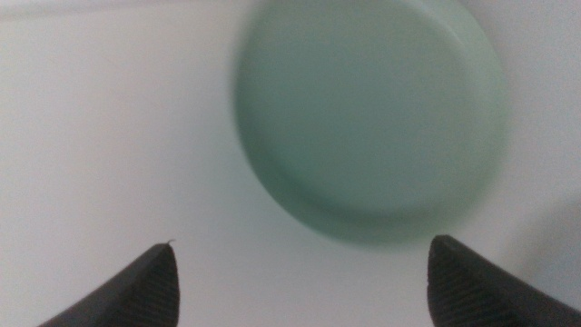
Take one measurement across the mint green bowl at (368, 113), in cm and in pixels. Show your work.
Physical span ≈ 19.4 cm
Opposite edges: (236, 122), (505, 122)
Apparent span = 505 - 236 = 269 px
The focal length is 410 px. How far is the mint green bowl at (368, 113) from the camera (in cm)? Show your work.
Distance = focal length · physical span / apparent span = 410 · 19.4 / 269 = 29.6 cm
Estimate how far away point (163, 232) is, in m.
0.265
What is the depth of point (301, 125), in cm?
28.0
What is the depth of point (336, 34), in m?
0.290
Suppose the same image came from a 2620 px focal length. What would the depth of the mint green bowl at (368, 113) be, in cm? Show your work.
Distance = focal length · physical span / apparent span = 2620 · 19.4 / 269 = 189.0 cm
